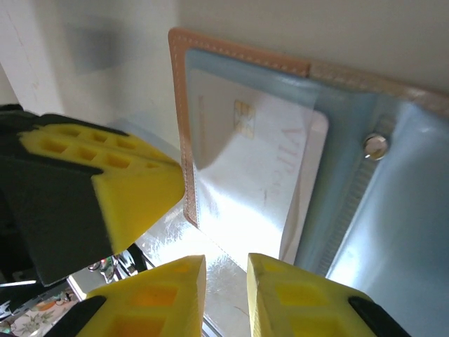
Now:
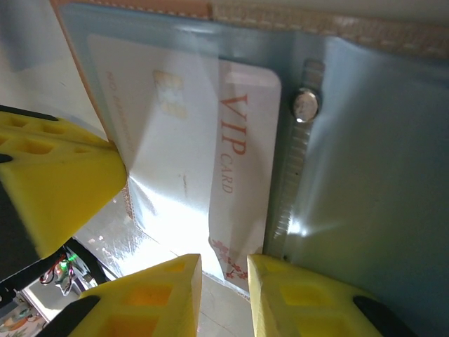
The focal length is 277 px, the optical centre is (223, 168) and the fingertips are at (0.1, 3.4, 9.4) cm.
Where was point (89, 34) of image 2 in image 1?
[193, 68]
